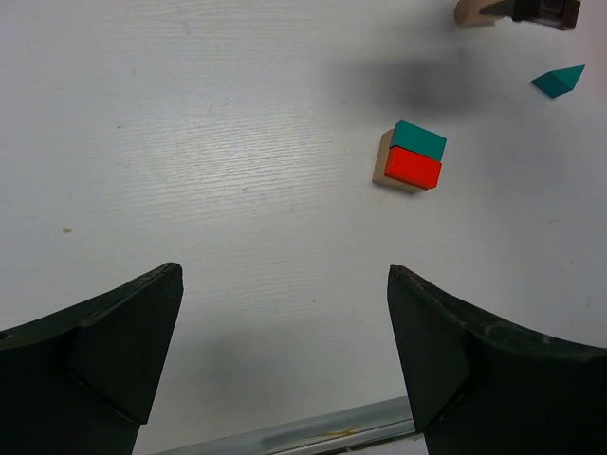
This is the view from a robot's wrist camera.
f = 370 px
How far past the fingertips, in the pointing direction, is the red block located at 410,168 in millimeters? 184 millimetres
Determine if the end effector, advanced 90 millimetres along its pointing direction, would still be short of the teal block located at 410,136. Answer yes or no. Yes
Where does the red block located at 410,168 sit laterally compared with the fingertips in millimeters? Right by 110 millimetres
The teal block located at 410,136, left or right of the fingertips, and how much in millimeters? Right by 110 millimetres
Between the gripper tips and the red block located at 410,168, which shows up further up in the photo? The red block located at 410,168
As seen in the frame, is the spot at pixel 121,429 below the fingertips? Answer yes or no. Yes
